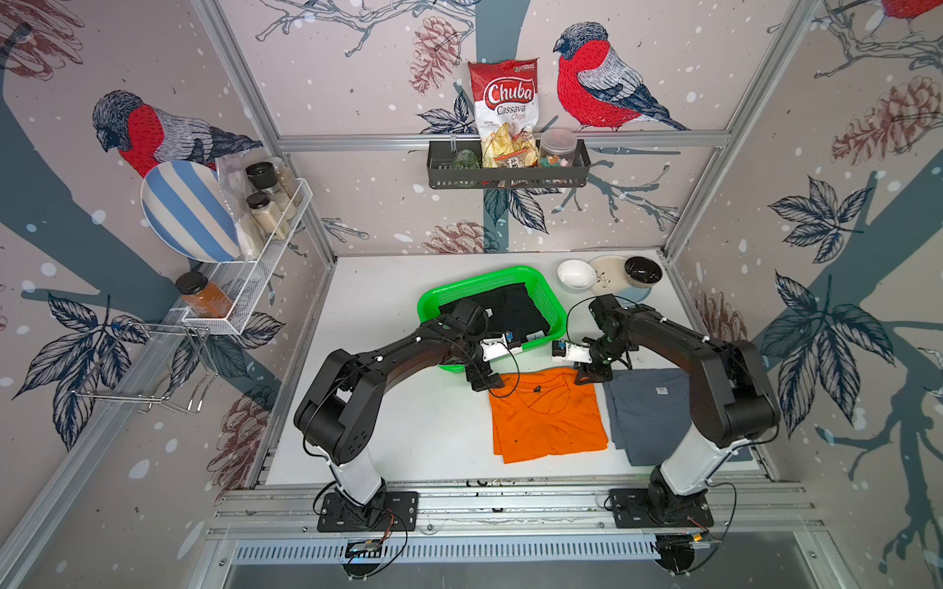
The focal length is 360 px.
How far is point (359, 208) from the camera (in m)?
1.147
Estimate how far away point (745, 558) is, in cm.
69.8
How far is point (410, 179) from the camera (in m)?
1.062
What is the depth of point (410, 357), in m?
0.568
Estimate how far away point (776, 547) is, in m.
0.714
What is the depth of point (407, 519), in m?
0.733
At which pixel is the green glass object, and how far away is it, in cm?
(466, 157), 91.6 cm
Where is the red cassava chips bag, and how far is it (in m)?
(509, 138), 0.840 m
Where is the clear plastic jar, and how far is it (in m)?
(558, 144), 0.839 m
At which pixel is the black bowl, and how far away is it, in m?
(641, 272), 1.130 m
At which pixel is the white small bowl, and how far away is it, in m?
(576, 274), 1.130 m
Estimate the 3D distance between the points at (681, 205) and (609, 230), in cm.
23.1
